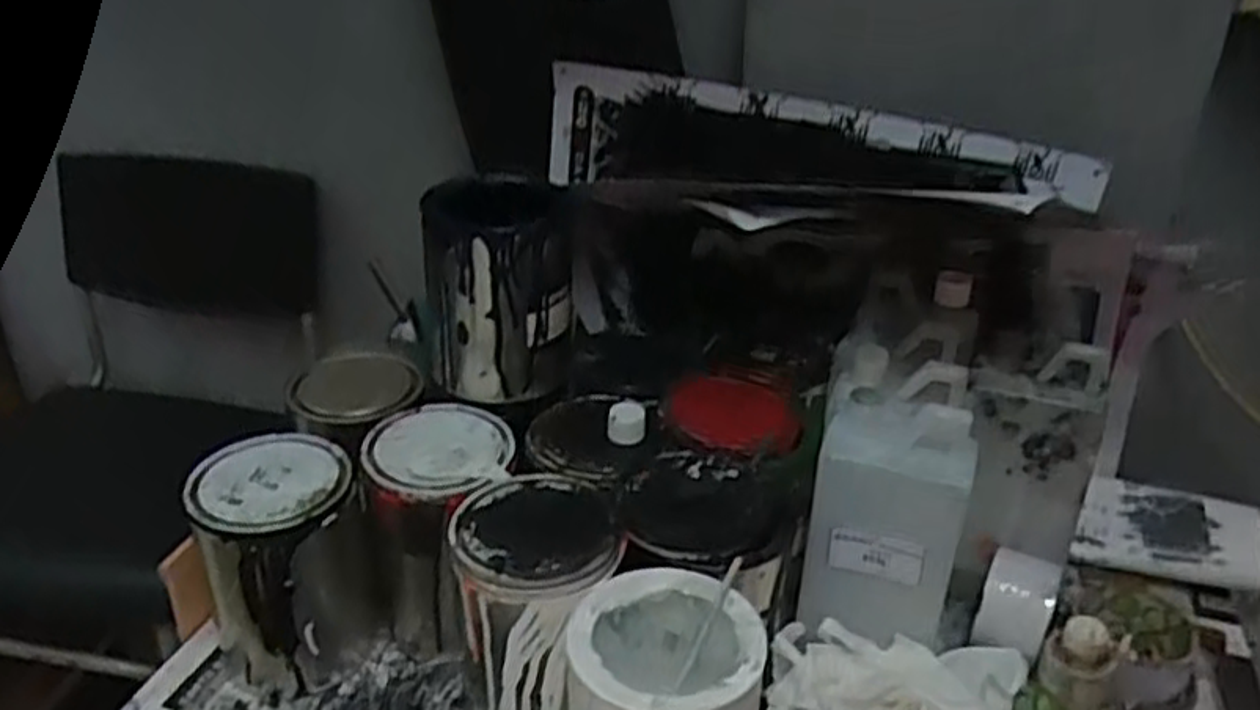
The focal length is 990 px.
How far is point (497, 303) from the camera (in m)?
0.699
